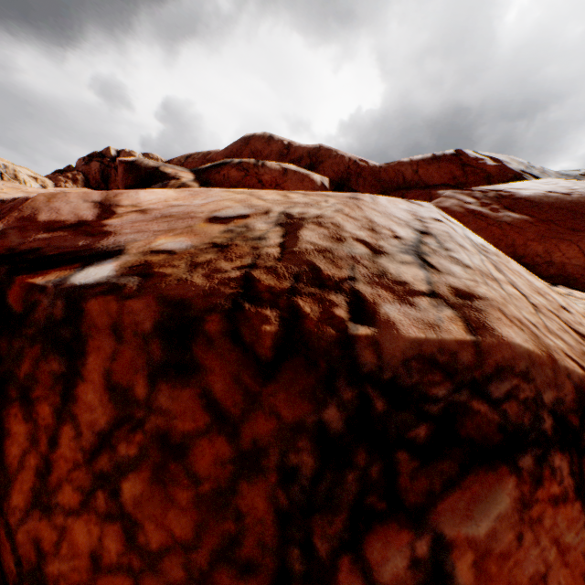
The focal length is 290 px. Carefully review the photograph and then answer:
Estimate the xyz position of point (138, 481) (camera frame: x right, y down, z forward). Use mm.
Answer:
(-1136, 1393, 2158)

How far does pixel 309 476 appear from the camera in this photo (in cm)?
200

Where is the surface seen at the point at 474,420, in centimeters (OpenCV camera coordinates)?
(152, 107, 244)

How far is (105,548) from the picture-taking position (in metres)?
2.19

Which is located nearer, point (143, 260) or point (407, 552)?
point (407, 552)

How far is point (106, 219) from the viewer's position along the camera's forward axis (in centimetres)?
399

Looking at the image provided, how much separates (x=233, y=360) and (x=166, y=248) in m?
1.77

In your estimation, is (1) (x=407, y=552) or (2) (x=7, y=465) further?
(2) (x=7, y=465)

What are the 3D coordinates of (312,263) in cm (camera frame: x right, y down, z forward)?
(20, -30, 301)

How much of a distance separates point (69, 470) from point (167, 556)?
1128mm

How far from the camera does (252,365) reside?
6.86 ft

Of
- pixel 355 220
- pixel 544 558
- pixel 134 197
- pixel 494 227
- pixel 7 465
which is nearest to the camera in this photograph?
pixel 544 558

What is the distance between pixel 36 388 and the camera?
2643 millimetres

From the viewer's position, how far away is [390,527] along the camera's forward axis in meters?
2.06

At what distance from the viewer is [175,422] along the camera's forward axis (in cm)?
211

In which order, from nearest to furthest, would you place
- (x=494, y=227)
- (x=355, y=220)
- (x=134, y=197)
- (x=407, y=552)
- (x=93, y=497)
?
(x=407, y=552) < (x=93, y=497) < (x=355, y=220) < (x=134, y=197) < (x=494, y=227)

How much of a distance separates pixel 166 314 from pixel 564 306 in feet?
20.0

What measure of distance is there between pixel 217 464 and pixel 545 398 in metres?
3.06

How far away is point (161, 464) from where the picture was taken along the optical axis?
210cm

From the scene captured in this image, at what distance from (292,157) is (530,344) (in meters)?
17.2

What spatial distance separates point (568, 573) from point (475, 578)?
112 cm

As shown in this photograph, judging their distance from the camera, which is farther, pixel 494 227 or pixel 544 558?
pixel 494 227

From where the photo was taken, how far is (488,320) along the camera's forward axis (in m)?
2.92
